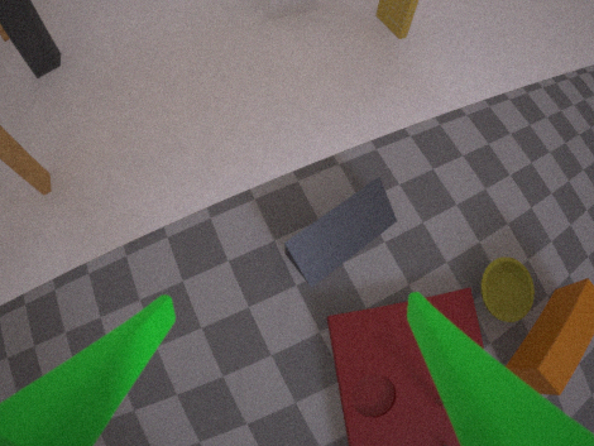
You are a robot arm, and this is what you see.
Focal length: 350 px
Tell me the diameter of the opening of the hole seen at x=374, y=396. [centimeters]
About 3.9 cm
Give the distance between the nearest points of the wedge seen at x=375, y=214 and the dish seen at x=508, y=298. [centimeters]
About 10.3 cm
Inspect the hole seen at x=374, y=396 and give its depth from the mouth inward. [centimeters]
About 0.6 cm
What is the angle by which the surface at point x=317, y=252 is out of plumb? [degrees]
About 49 deg
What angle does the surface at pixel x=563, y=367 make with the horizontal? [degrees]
About 0 deg
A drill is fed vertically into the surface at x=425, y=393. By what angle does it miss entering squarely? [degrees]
About 0 deg
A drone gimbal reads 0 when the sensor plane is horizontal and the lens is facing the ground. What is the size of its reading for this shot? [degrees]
About 21 deg
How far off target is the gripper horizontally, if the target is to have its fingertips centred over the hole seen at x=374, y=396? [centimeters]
About 9.2 cm
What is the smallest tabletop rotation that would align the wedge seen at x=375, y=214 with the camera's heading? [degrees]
About 50 deg
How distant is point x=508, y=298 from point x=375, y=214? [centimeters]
About 16.7 cm
